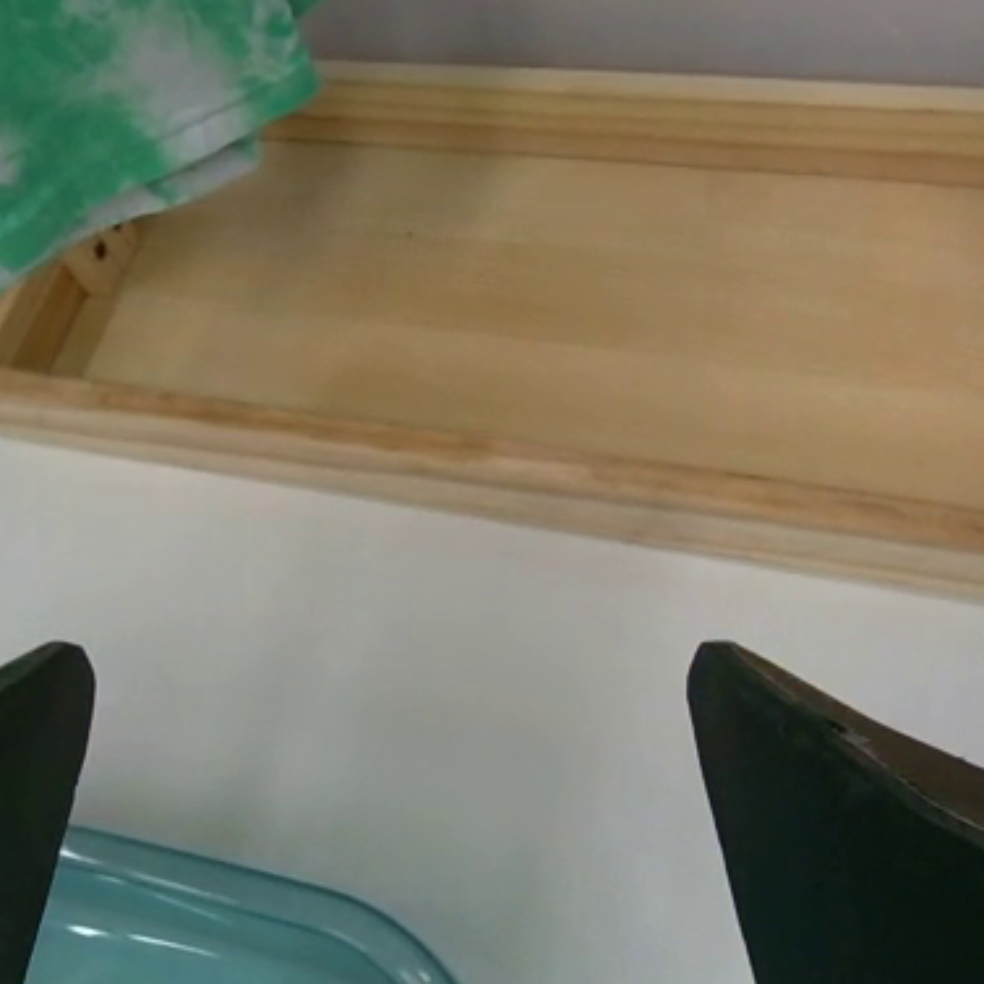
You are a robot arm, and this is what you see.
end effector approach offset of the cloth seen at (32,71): 25.6 centimetres
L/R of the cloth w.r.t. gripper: left
